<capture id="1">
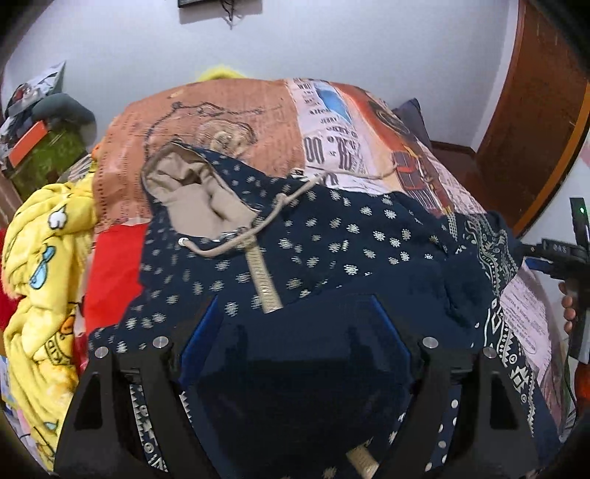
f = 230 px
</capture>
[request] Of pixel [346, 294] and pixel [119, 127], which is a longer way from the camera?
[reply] pixel [119, 127]
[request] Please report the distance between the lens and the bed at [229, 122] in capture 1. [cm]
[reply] 39.9 centimeters
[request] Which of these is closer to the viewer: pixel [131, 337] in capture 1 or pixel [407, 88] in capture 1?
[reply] pixel [131, 337] in capture 1
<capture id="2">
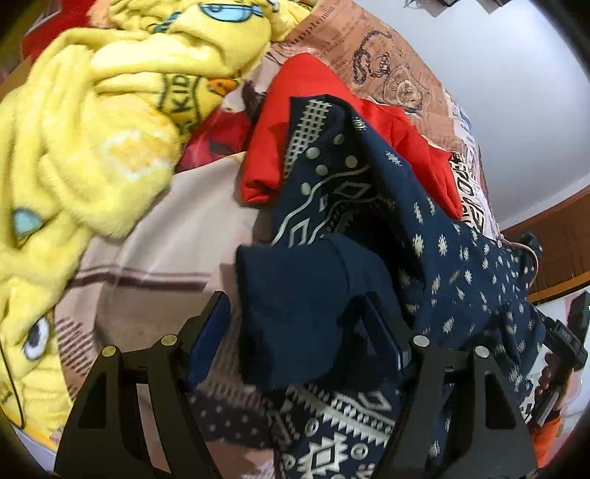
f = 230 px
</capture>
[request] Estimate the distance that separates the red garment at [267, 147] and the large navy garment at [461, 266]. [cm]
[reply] 16.8 centimeters
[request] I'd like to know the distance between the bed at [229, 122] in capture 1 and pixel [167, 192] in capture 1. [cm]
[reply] 19.4 centimeters
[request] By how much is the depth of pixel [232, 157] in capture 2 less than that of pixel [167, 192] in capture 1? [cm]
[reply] 15.2 centimeters
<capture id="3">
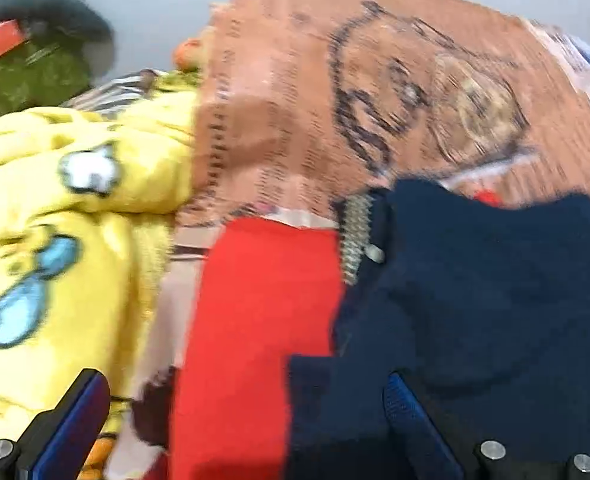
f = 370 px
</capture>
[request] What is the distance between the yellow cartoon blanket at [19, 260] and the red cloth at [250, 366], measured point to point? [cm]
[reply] 13.1 centimeters
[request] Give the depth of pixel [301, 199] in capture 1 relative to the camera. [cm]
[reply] 24.9 centimeters
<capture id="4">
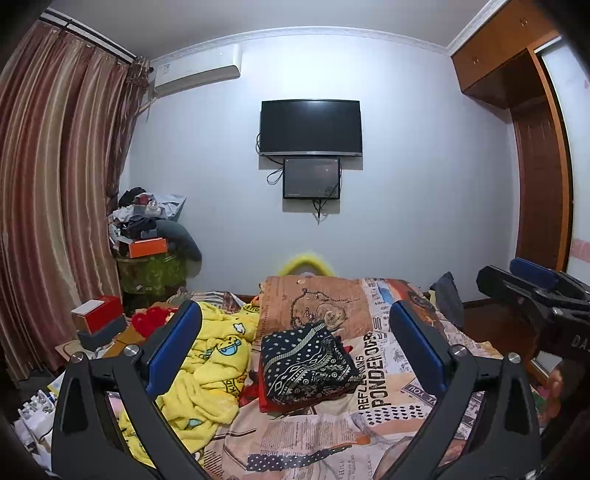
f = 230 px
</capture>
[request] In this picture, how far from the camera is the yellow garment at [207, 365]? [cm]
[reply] 47.4 centimeters
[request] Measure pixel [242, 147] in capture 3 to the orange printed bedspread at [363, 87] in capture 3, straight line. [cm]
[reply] 11.4 centimeters
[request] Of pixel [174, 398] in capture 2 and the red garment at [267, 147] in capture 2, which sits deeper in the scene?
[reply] the red garment at [267, 147] in capture 2
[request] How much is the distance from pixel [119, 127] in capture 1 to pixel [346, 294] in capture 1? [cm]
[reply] 48.2 centimeters
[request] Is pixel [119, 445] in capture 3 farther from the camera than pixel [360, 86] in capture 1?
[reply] nope
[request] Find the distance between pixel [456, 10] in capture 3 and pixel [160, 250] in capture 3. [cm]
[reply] 46.8 centimeters
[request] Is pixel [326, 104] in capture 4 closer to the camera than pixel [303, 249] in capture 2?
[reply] nope
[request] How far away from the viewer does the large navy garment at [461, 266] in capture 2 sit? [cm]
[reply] 13.5 centimeters
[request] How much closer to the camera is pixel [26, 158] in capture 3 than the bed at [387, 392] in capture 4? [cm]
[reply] 18.2 centimeters
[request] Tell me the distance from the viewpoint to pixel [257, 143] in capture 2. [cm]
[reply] 15.7 centimeters
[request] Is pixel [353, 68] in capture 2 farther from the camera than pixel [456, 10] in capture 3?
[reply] nope
